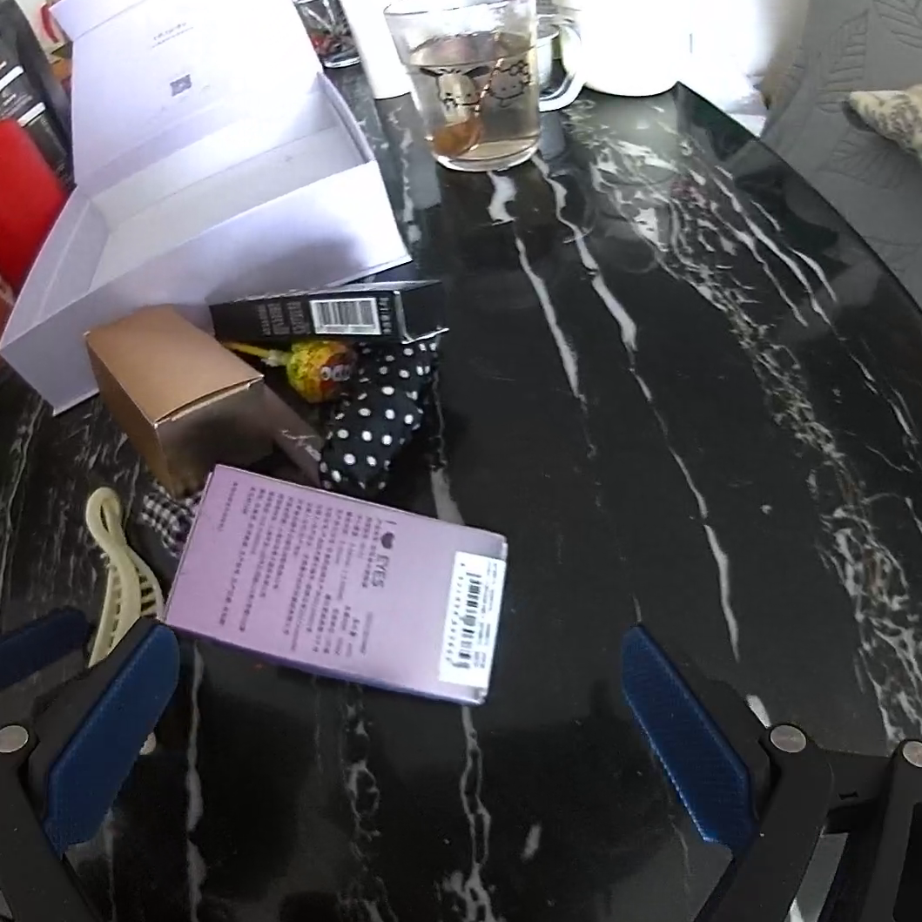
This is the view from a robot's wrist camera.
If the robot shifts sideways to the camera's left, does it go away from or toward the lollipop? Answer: toward
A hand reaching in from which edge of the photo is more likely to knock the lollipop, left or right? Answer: left
